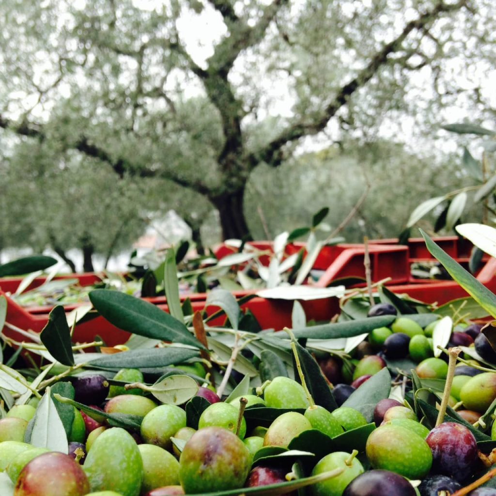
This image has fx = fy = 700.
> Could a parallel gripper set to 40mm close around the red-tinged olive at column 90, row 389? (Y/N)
Y
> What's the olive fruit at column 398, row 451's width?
approx. 15mm
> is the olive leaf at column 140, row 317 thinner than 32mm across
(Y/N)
Y
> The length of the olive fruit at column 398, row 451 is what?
approx. 23mm
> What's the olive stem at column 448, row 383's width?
approx. 2mm
